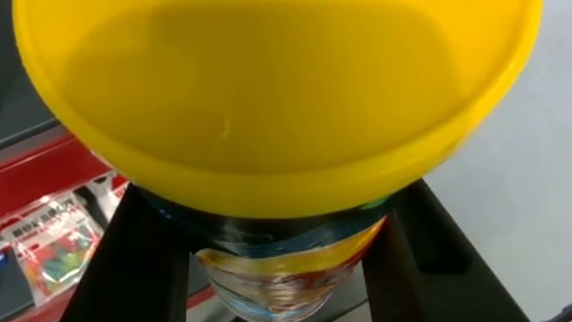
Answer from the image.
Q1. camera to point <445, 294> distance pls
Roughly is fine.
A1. approx. 3 in

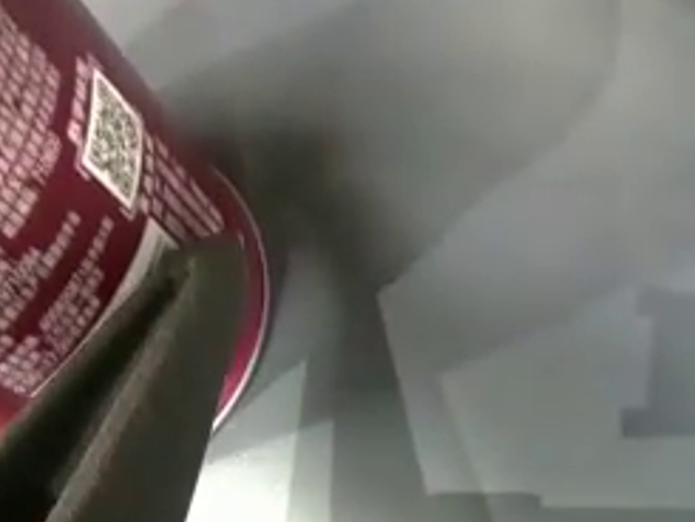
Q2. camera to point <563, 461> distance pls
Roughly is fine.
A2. approx. 6 in

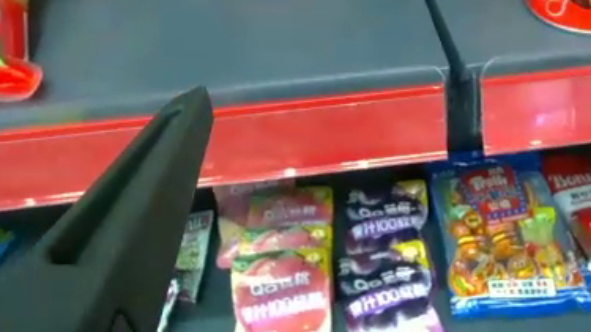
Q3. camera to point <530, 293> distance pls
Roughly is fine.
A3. approx. 22 in

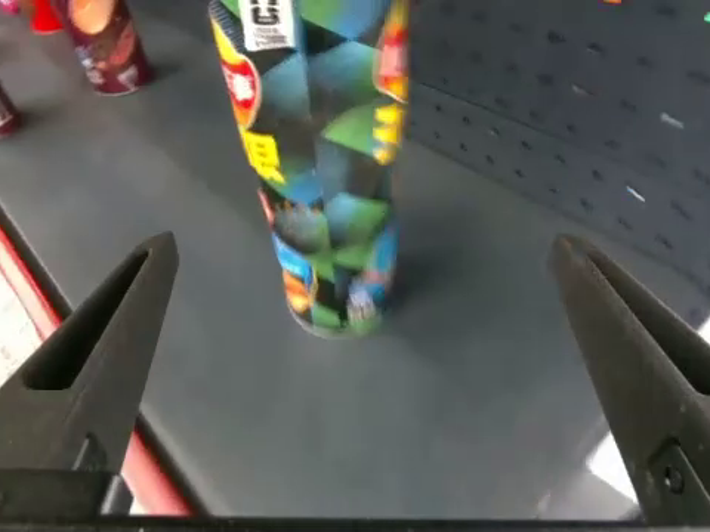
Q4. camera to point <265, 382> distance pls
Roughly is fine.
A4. approx. 11 in

